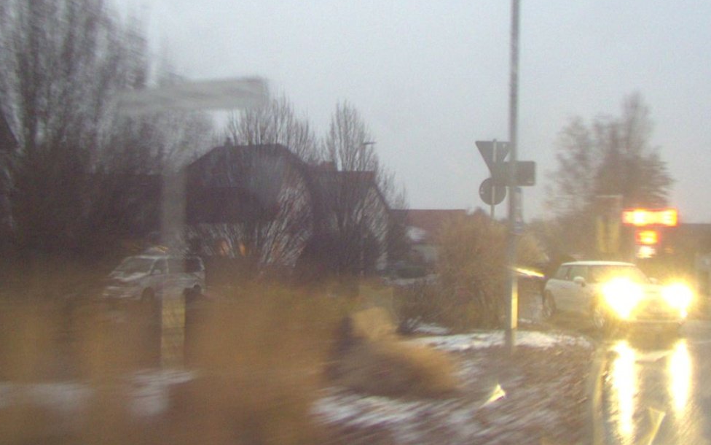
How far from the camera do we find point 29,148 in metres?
11.3

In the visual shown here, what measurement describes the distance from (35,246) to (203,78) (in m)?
6.12

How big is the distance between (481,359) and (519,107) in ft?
10.9

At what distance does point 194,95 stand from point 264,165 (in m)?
16.6

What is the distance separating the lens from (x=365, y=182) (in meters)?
25.5

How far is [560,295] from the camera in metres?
17.5

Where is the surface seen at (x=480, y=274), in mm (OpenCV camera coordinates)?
(2315, 946, 13792)

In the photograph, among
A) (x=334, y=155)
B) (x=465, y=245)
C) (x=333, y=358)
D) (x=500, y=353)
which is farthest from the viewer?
(x=334, y=155)

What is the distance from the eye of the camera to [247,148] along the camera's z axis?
70.3 ft

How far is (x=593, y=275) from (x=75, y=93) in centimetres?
1092

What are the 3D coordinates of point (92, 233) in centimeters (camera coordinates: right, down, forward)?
(-425, 17, 1135)

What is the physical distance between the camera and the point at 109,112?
6.45 m

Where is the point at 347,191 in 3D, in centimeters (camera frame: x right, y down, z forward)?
(-31, -104, 2583)

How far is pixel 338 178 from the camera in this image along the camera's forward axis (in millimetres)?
26154

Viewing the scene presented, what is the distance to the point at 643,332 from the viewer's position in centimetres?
1497

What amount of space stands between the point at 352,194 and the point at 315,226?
3.35 m

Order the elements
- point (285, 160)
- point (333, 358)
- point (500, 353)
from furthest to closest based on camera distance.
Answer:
1. point (285, 160)
2. point (500, 353)
3. point (333, 358)

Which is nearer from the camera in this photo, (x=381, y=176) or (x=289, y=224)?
(x=289, y=224)

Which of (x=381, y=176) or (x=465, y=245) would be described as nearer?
(x=465, y=245)

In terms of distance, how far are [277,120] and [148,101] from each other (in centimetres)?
1615

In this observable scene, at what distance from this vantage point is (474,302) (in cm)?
1271

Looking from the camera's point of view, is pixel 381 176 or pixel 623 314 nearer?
pixel 623 314

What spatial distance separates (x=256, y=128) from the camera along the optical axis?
72.9 ft
